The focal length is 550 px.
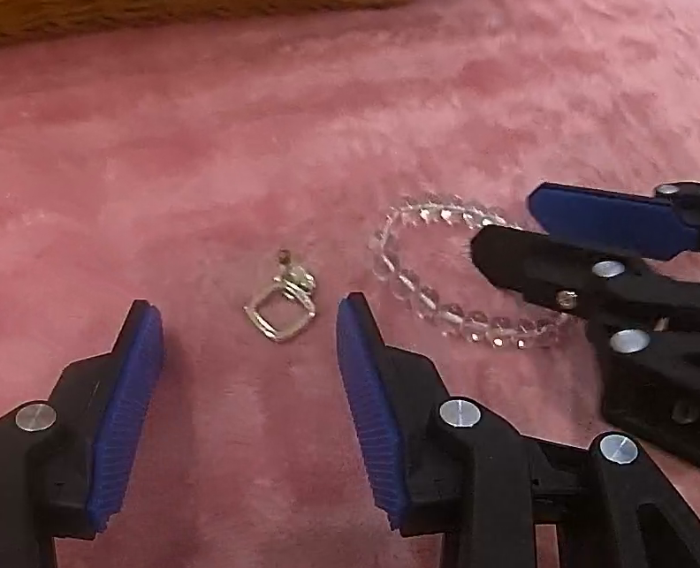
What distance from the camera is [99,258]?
0.131m

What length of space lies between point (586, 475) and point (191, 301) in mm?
97

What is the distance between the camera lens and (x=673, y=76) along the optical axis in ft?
0.855

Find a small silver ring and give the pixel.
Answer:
[280,307]

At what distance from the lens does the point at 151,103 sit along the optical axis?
16.4cm

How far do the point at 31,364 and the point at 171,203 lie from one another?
2.36 inches

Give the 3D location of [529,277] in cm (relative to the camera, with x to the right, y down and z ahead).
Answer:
(4.7, 0.0, 13.7)

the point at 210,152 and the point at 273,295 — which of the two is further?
the point at 210,152

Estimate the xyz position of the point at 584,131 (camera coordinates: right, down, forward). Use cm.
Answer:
(10.0, -5.8, 20.6)

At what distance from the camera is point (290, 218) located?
152 millimetres

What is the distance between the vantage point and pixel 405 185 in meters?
0.167

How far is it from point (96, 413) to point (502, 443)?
0.064 m

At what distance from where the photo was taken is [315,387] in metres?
0.127

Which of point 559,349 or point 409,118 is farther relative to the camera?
point 409,118

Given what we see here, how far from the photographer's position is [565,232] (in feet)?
0.538

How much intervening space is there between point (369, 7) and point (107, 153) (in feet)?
0.462

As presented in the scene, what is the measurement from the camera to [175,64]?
17.7cm

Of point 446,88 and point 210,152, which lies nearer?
point 210,152
